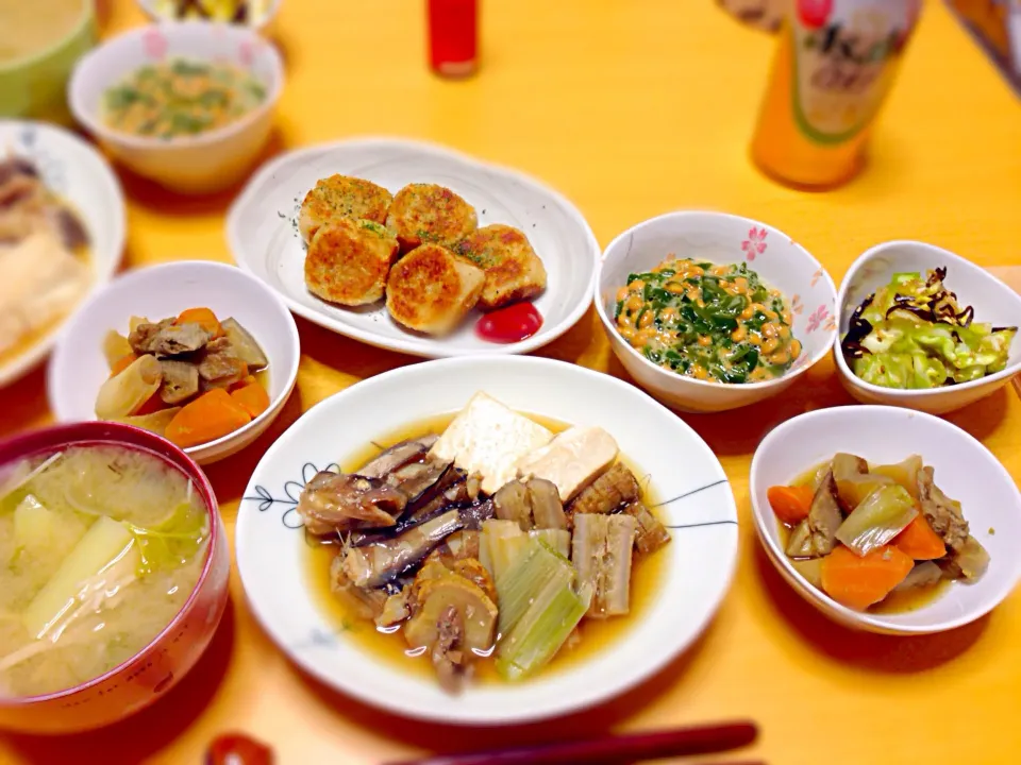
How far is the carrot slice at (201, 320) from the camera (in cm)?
41.3
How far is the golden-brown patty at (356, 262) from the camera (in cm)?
41.7
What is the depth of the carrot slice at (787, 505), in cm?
39.1
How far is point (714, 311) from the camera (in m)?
0.465
